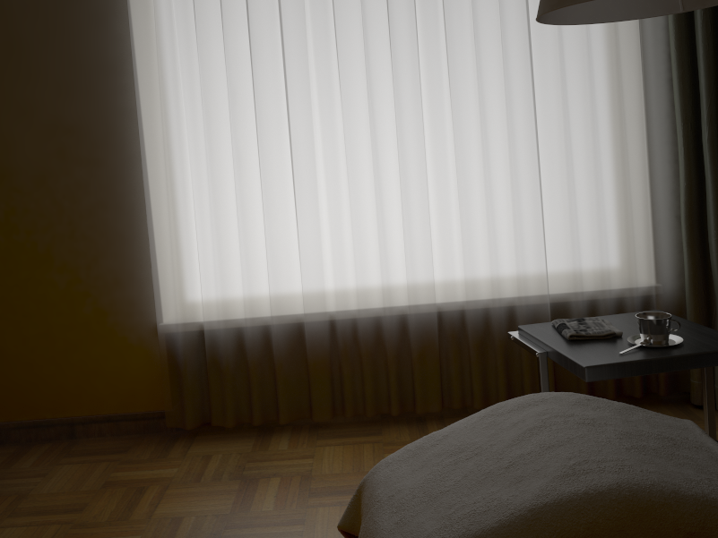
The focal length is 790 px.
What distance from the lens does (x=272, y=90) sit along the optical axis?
3.16m

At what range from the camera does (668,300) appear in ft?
10.8

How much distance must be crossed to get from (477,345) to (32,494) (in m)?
1.79

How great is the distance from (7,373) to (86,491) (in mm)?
824

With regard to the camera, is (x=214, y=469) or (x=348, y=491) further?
(x=214, y=469)

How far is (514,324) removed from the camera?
131 inches

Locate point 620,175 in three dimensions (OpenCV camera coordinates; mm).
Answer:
(1048, -376, 3203)

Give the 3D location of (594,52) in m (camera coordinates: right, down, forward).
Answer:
(0.94, -0.86, 3.13)

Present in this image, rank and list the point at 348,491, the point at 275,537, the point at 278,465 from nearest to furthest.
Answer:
1. the point at 275,537
2. the point at 348,491
3. the point at 278,465

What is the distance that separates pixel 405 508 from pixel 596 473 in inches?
16.2

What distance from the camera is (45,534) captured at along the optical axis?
2596mm

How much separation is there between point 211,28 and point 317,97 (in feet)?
1.70

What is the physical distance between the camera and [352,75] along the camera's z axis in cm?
315

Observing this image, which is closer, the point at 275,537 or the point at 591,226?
the point at 275,537

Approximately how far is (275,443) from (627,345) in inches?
59.1

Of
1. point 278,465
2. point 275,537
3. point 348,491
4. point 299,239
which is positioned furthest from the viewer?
point 299,239

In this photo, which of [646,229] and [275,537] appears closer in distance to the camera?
[275,537]

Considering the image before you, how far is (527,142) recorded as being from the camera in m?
3.18

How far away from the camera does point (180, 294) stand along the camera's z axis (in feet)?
10.7

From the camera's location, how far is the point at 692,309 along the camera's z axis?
3.19m

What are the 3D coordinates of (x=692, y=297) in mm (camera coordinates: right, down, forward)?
(1305, 108, 3186)

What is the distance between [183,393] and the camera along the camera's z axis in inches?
131

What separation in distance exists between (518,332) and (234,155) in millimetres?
1321
